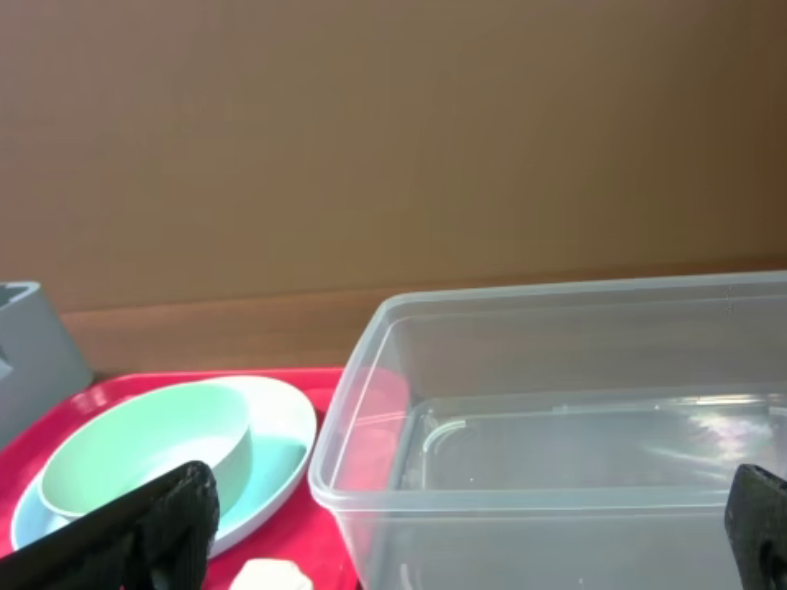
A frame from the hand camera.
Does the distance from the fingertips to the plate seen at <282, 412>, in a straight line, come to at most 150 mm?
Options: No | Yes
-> No
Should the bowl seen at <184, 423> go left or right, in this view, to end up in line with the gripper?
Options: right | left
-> right
